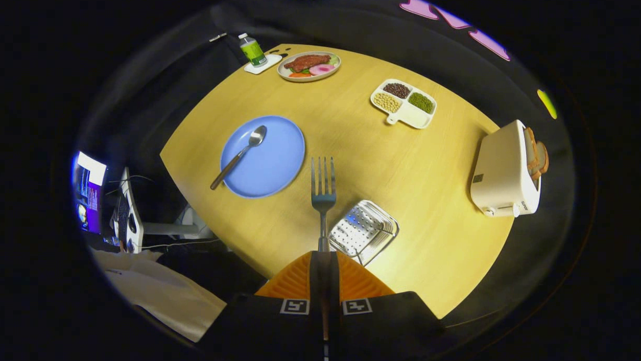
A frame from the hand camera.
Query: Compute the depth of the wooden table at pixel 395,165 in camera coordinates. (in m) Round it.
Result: 0.32 meters or so.
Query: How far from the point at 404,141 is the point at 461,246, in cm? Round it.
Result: About 30 centimeters, straight-line.
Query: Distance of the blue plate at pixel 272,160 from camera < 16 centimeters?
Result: nope
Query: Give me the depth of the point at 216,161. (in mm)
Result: It's 371 millimeters away.
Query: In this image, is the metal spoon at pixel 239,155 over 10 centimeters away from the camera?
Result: yep
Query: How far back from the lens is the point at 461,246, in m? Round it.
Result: 0.25 meters from the camera.
